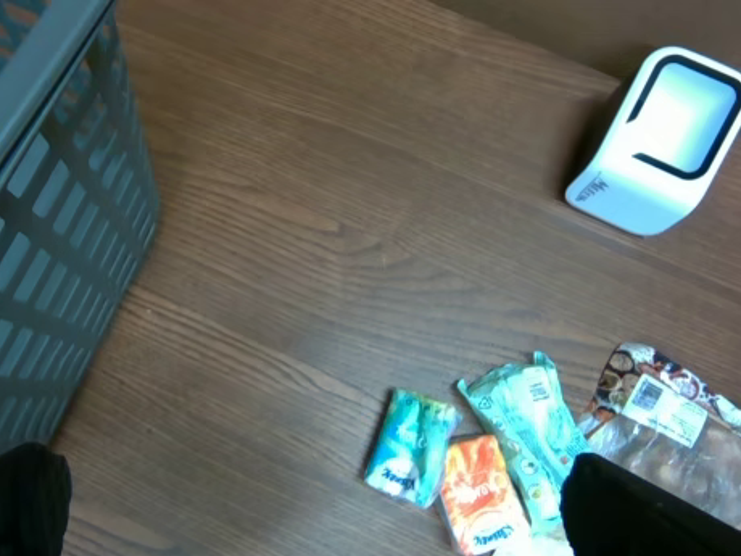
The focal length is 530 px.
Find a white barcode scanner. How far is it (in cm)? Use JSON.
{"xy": [640, 186], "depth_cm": 41.1}
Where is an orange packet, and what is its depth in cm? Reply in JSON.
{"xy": [487, 521], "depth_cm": 37.2}
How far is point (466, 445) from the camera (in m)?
0.391
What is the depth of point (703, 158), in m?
0.408
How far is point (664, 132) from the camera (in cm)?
40.9
